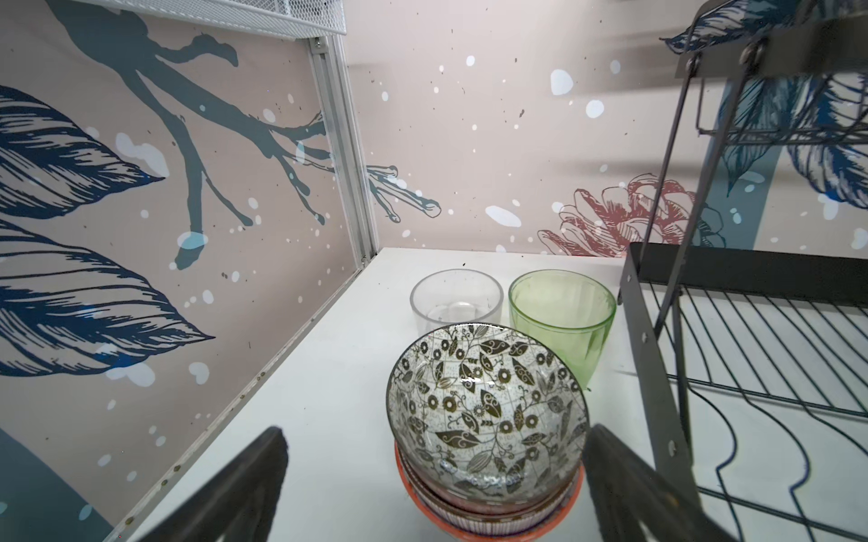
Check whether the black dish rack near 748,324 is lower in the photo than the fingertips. No.
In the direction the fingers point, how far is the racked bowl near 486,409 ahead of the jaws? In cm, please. 9.3 centimetres forward.
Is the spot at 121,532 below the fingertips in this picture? Yes.
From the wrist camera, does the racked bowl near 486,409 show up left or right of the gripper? Confirmed: right.
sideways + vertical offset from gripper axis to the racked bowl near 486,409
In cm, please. It's 4.1 centimetres right and 10.0 centimetres down.
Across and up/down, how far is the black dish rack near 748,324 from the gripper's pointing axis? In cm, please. It's 31.6 centimetres right and 9.7 centimetres down.
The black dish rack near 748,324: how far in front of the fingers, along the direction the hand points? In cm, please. About 17.9 centimetres, forward only.
